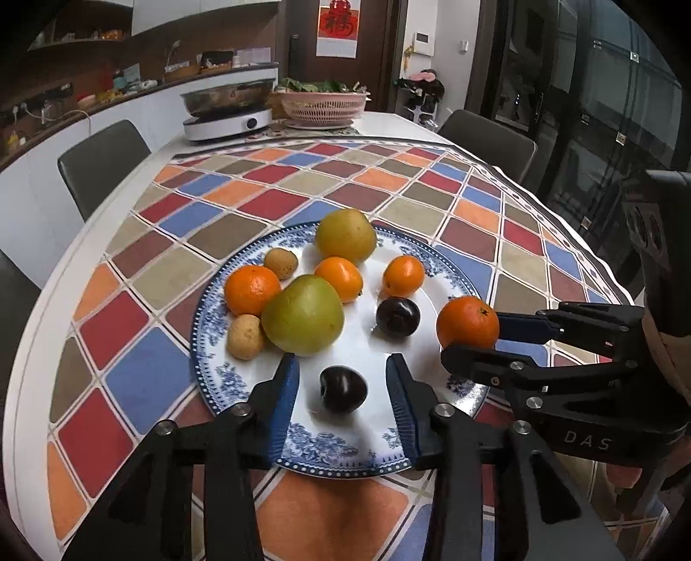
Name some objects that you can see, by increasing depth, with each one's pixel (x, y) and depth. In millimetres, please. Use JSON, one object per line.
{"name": "blue and white plate", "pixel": [366, 442], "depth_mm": 125}
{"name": "green pear", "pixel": [307, 316], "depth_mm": 140}
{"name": "green pear", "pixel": [347, 234], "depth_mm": 197}
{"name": "metal pan", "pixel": [225, 100], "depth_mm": 452}
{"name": "white induction cooker", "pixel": [195, 129], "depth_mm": 479}
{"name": "pink plastic basket", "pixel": [317, 108], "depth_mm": 511}
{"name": "dark gray chair", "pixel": [492, 142], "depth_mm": 574}

